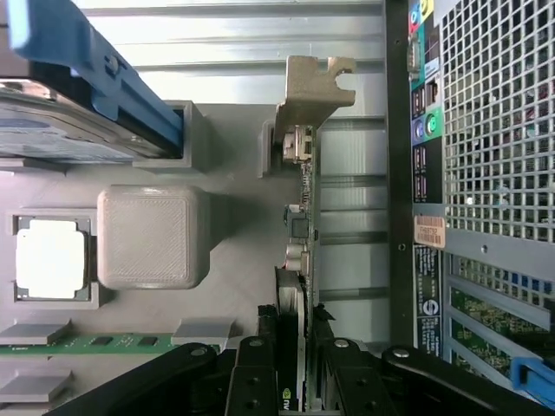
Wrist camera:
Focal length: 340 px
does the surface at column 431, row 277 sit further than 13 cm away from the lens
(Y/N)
Y
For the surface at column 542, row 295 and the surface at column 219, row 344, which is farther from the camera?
The surface at column 219, row 344
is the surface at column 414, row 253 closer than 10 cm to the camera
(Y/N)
N
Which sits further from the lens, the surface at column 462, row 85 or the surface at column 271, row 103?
The surface at column 271, row 103
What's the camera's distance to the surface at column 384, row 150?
About 24 cm
